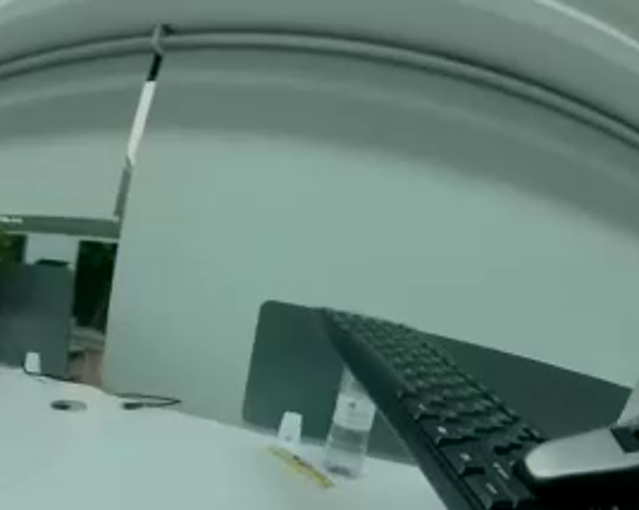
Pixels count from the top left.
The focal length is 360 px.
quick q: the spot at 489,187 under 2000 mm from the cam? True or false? true
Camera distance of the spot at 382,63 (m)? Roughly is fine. 1.04 m, roughly.
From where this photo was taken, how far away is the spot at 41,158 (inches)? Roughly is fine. Its depth is about 42 in.
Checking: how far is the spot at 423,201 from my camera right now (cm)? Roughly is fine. Its depth is about 96 cm.
